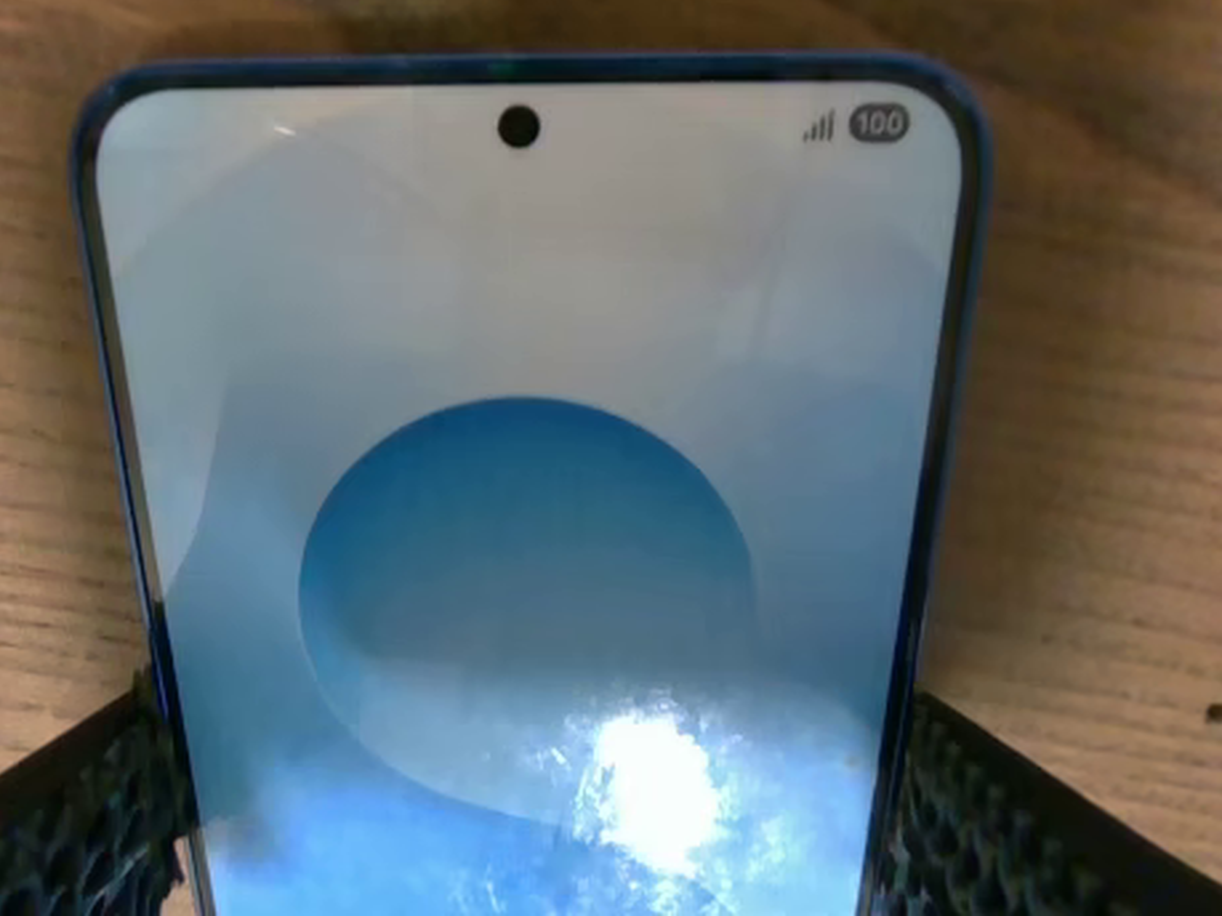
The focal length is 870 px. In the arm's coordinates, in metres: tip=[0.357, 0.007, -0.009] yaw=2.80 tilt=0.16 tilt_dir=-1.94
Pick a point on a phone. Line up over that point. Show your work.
Phone: pixel (533, 302)
Where the gripper would land: (528, 743)
Gap right in the picture ≈ 0.001 m
Gap up in the picture ≈ 0.049 m
Picture right, in the arm's axes = (cos(yaw), sin(yaw)) = (cos(2.80), sin(2.80)) = (-0.942, 0.335)
Picture up, in the arm's axes = (-sin(yaw), cos(yaw)) = (-0.335, -0.942)
Move = gap right · picture right + gap up · picture up = 0.001 · (-0.942, 0.335) + 0.049 · (-0.335, -0.942) = (-0.017, -0.046) m
Goal = tip + move = (0.357, 0.007) + (-0.017, -0.046) = (0.340, -0.039) m
Length of the move = √((-0.017)² + (-0.046)²) = 0.049 m
Lined up before moving (within 0.02 m)? 0.049 ≥ 0.02, so no
